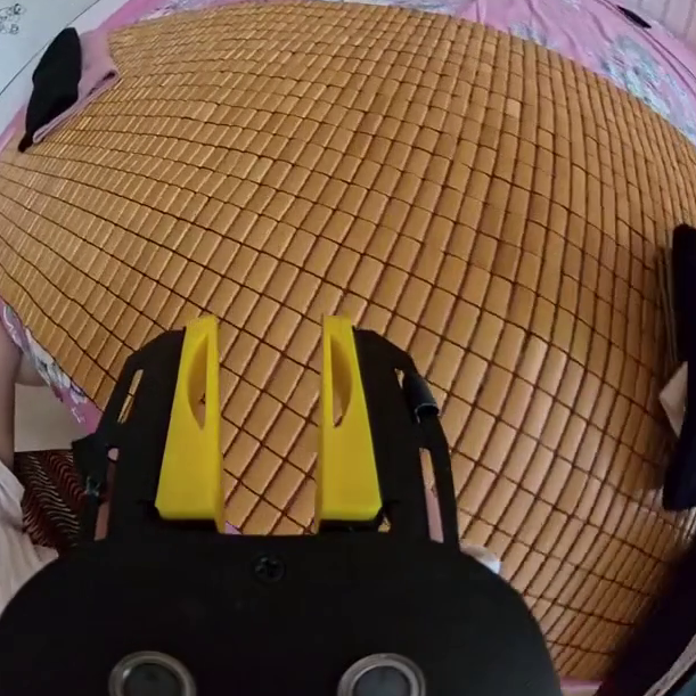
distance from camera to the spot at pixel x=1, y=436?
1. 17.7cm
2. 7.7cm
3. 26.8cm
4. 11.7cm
3
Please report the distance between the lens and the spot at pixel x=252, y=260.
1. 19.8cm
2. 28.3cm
2
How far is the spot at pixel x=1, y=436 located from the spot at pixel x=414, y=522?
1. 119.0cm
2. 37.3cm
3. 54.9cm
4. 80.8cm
3
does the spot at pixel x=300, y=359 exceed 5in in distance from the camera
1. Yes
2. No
1
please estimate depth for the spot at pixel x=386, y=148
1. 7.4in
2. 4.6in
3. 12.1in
3
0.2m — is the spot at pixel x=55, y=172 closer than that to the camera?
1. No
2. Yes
1
